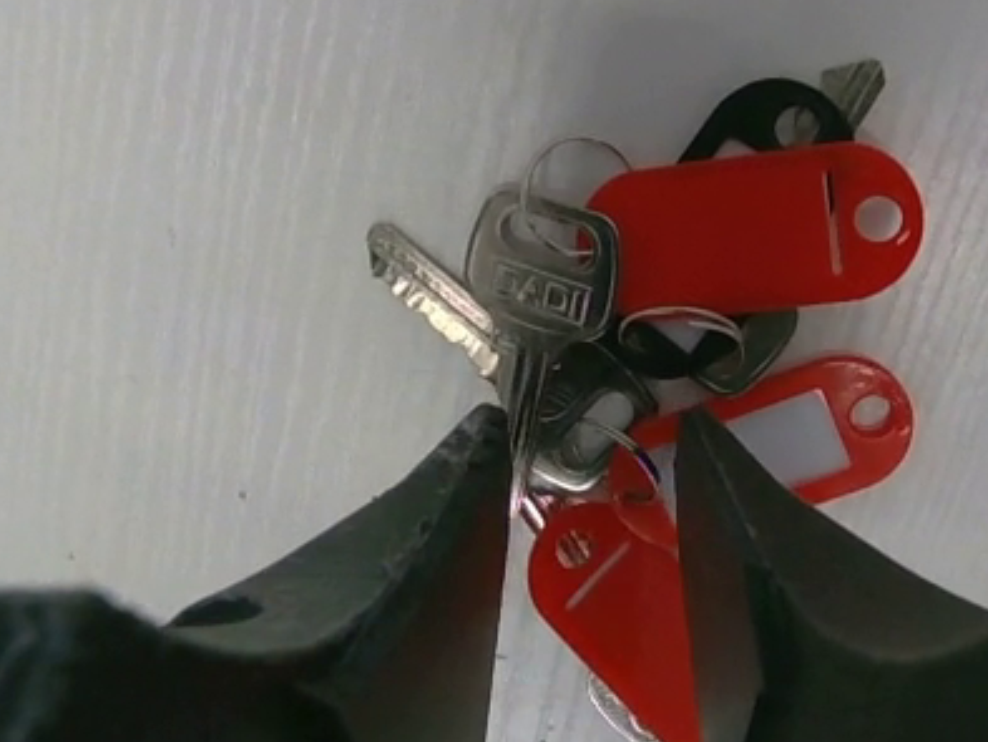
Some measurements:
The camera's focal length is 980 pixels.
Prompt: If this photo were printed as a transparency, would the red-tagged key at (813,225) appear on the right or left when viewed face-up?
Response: right

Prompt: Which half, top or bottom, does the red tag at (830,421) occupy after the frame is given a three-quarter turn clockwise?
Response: top

